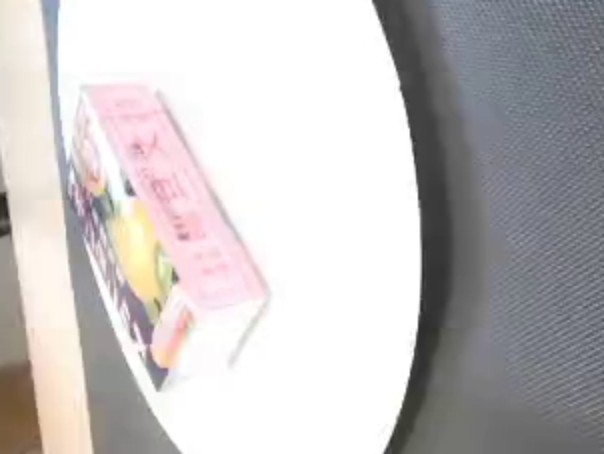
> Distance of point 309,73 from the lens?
19.0 centimetres
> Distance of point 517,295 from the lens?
15.9 centimetres
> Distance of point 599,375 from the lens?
14.9 centimetres
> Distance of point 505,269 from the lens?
15.9 centimetres
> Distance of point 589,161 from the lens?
14.1 centimetres
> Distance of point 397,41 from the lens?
16.8 centimetres
